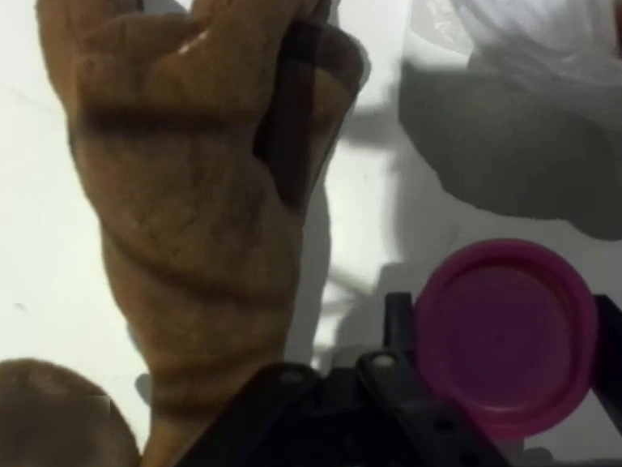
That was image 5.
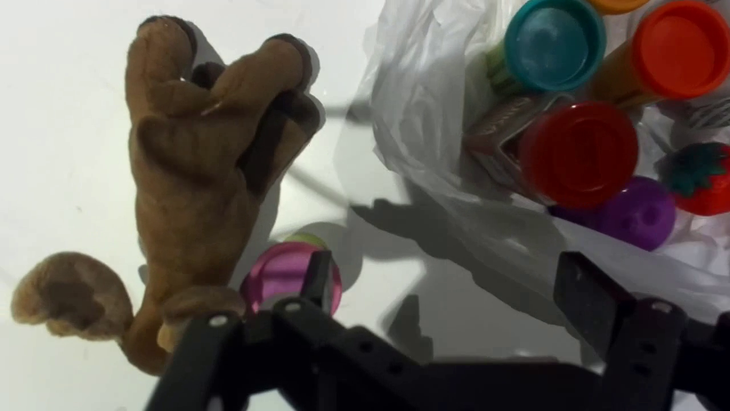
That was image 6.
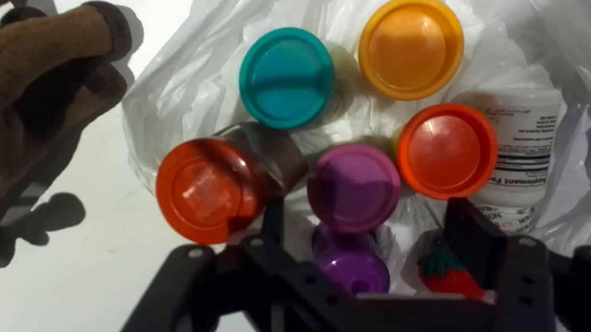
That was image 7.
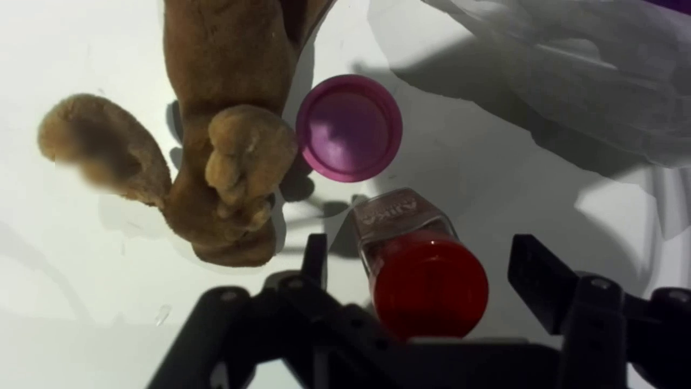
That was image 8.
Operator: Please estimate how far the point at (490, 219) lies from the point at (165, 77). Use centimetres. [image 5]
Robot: 13.7 cm
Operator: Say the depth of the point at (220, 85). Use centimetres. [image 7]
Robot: 21.4 cm
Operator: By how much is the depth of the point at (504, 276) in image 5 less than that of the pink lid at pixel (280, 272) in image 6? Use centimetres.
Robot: 7.5 cm
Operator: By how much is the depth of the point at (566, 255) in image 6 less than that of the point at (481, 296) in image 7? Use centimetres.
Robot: 7.8 cm
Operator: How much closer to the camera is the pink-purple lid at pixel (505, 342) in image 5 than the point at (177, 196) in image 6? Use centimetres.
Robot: 3.1 cm
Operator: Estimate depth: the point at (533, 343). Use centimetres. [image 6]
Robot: 30.4 cm
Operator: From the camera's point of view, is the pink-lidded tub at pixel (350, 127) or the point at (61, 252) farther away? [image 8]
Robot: the point at (61, 252)
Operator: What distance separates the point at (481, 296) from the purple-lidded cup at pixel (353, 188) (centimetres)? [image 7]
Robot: 11.5 cm
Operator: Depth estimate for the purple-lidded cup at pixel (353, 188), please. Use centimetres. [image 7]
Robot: 19.9 cm
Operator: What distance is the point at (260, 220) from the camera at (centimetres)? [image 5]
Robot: 17.3 cm
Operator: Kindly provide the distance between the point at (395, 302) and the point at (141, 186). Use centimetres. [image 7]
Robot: 22.2 cm
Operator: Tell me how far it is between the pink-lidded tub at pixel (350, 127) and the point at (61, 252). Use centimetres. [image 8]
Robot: 19.2 cm
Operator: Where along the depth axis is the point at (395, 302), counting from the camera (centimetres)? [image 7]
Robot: 9.4 cm
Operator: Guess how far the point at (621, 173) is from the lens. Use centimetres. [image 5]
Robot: 22.0 cm
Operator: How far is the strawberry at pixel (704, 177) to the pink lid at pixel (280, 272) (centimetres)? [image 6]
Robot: 26.0 cm
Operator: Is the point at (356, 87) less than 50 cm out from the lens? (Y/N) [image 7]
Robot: Y
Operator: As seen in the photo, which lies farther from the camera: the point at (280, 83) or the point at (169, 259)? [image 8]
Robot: the point at (169, 259)
